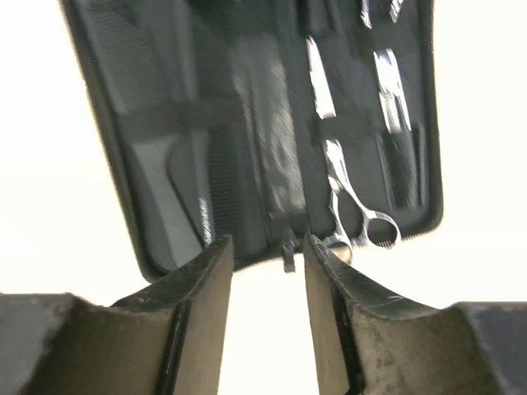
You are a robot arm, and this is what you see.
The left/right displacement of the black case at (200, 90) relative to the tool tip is 4 centimeters to the left.
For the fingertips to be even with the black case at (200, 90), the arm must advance 10 centimeters.
